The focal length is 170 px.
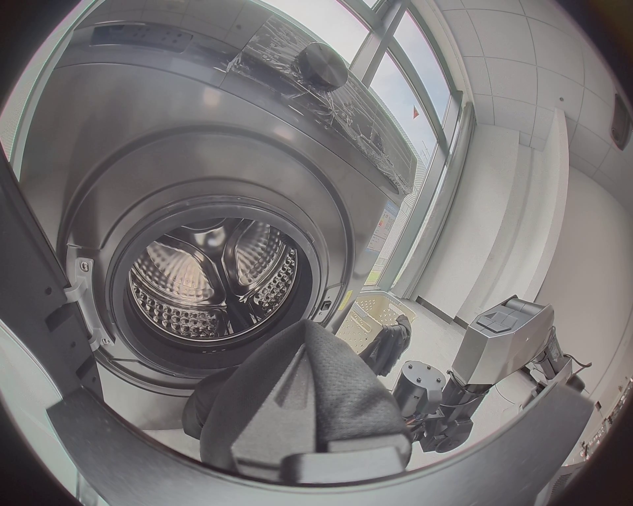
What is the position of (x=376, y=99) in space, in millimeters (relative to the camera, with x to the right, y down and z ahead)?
(93, -236, 198)

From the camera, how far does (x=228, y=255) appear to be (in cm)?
46.6

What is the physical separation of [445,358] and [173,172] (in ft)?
5.909

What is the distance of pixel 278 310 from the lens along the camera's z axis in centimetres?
37.7

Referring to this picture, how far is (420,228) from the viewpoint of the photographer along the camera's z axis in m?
1.820

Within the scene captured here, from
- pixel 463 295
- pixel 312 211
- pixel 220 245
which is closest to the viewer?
pixel 312 211

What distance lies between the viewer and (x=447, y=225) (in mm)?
1846

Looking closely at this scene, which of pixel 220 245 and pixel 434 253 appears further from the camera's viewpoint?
pixel 434 253

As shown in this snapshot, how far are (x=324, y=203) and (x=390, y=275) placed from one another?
1981mm

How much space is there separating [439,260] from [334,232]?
229.3 cm

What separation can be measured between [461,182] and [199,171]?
103.53 inches

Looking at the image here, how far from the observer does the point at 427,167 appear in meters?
1.605

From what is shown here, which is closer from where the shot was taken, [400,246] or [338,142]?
[338,142]

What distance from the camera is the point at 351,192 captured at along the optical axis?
242 mm

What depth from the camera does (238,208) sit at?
168mm

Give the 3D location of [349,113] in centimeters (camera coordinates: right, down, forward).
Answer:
(4.3, -17.5, 17.5)

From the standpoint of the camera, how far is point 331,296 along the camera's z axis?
0.348 m

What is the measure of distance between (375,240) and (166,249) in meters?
0.520

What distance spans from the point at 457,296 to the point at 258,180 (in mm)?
2542

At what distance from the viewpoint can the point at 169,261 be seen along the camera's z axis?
37.9 cm

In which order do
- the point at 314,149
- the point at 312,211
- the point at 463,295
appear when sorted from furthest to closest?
the point at 463,295, the point at 312,211, the point at 314,149

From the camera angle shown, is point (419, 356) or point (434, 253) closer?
point (419, 356)

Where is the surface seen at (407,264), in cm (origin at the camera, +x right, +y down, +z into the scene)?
(112.7, 13.6, 194.3)
